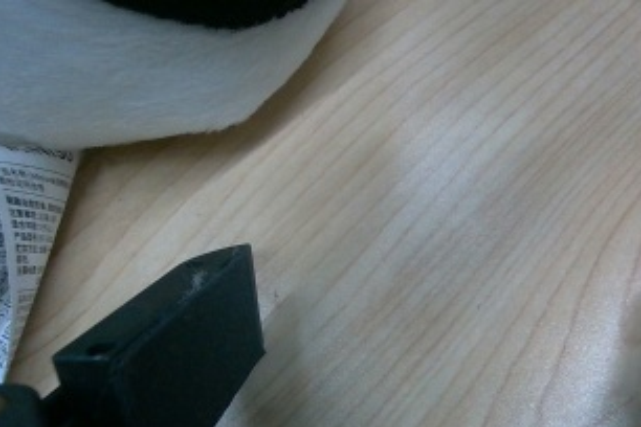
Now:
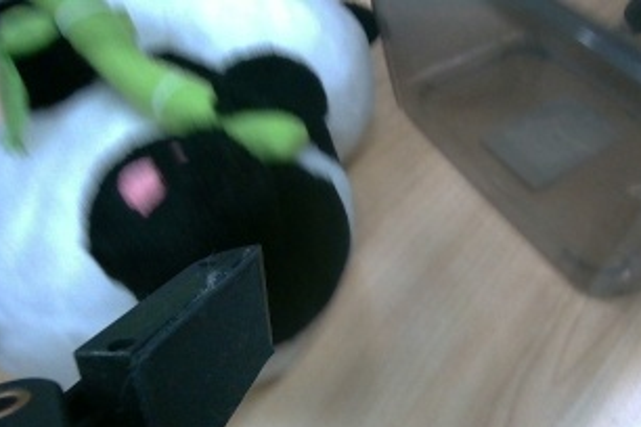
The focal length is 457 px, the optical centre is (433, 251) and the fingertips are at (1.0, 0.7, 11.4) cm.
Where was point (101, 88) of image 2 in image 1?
out of view
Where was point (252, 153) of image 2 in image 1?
out of view
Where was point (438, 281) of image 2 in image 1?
[512, 57]
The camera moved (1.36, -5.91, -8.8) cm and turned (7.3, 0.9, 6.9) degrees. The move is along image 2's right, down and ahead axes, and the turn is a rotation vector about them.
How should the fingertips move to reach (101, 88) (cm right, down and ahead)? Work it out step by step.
Match in image 1: out of view, so can't triangulate
Depth by eye ≈ 16.3 cm
Right of the camera ≈ -12.0 cm
Down from the camera ≈ -5.9 cm
From the fingertips = (right, down, depth) - fingertips = (-12.0, -5.9, 16.3) - (1.0, 0.7, 11.4) = (-13.0, -6.6, 4.9) cm
Would the fingertips close on that exact spot? no
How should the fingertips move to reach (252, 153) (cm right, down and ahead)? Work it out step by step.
Match in image 1: out of view, so can't triangulate
Depth by eye ≈ 14.3 cm
Right of the camera = (x - centre x) × depth / focal length = (252 - 433) × 14.3 / 457 = -5.7 cm
Down from the camera = (y - centre y) × depth / focal length = (153 - 251) × 14.3 / 457 = -3.1 cm
From the fingertips = (right, down, depth) - fingertips = (-5.7, -3.1, 14.3) - (1.0, 0.7, 11.4) = (-6.7, -3.8, 2.9) cm
Would the fingertips close on that exact spot? no
